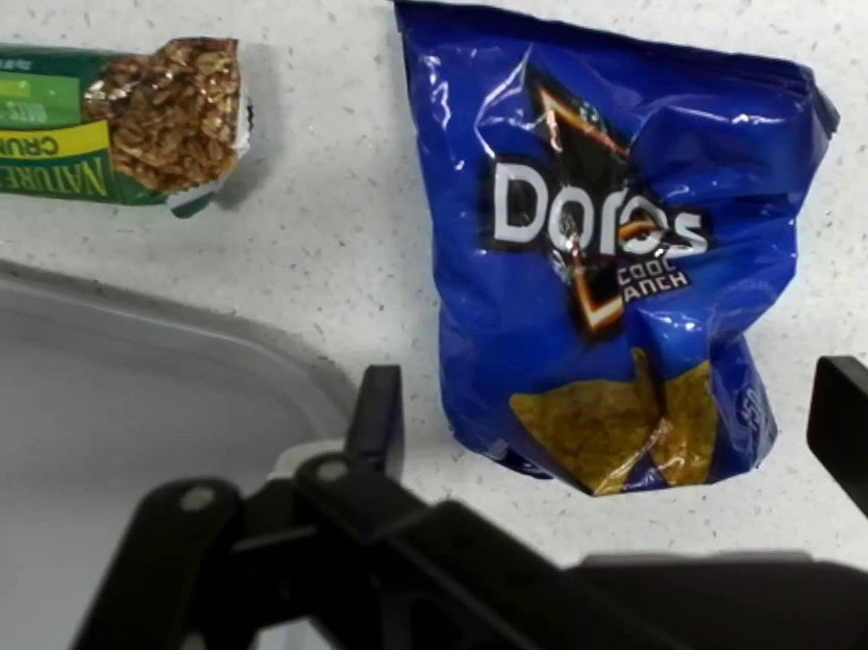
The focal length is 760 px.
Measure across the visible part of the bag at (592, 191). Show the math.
Actual size ≈ 12.1 cm
Edges: (541, 475), (620, 36)
Size in the image = √((620 - 541)² + (475 - 36)²) = 446 px
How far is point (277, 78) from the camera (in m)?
0.226
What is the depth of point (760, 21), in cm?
21.2
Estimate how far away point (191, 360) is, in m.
0.264
